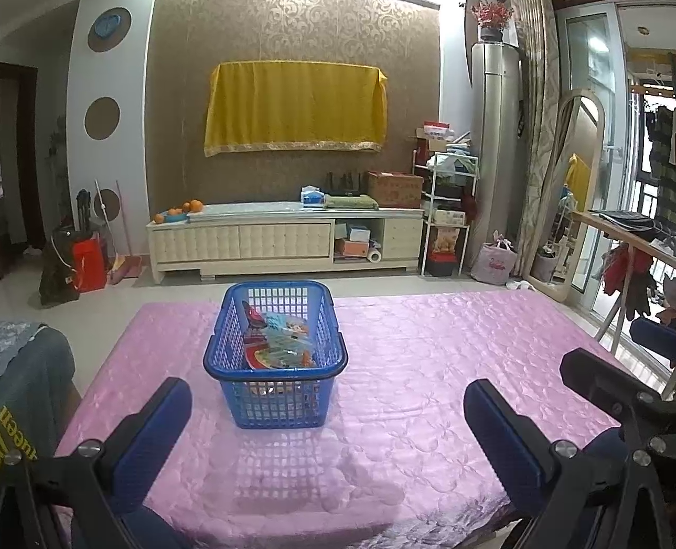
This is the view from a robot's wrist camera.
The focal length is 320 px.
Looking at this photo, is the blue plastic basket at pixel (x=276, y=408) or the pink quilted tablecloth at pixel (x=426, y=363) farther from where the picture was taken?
The pink quilted tablecloth.
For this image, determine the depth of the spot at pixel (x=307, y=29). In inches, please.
64.7 inches.
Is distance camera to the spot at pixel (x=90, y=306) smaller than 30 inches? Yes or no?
No.
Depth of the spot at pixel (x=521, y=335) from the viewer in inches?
24.9 inches.
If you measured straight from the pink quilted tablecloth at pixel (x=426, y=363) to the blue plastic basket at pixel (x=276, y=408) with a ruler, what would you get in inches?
11.7 inches.
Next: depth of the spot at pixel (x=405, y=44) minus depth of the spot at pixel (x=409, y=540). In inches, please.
60.1 inches.
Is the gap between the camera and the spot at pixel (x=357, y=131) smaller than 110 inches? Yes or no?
Yes.
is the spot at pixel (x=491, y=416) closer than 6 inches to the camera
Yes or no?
Yes.
